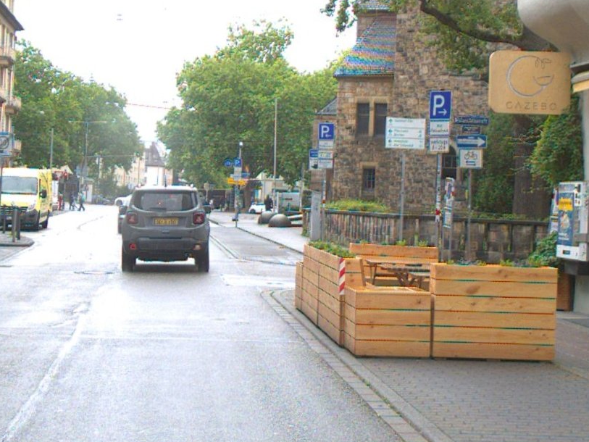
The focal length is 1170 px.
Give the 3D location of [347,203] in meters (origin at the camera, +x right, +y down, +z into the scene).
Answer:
(1.93, -0.64, 43.54)

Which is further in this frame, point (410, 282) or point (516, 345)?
point (410, 282)

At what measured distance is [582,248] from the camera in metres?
16.2

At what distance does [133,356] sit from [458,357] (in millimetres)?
3193

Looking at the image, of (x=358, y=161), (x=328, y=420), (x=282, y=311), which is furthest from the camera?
(x=358, y=161)

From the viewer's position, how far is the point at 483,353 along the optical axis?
11.8 metres

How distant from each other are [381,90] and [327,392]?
4413cm

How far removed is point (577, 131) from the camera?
56.8ft

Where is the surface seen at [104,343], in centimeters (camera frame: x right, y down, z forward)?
(-202, 124, 1238)

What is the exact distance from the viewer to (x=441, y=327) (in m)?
11.7

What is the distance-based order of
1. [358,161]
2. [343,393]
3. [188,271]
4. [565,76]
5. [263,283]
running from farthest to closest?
[358,161] → [188,271] → [263,283] → [565,76] → [343,393]

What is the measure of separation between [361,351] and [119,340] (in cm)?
281

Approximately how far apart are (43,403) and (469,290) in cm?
473

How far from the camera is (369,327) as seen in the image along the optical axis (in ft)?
38.1

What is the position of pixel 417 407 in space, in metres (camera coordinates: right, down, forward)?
(0.92, 1.35, 9.06)

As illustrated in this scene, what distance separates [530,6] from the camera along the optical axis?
17.6 metres

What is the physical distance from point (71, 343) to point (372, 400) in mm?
4126

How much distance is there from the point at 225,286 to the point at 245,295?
1.70m

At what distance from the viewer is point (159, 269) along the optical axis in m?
24.3

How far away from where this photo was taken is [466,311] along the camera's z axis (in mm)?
11815

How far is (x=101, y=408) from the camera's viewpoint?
8.43 meters

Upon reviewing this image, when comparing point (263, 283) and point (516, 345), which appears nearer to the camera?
point (516, 345)

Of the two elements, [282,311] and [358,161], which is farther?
[358,161]
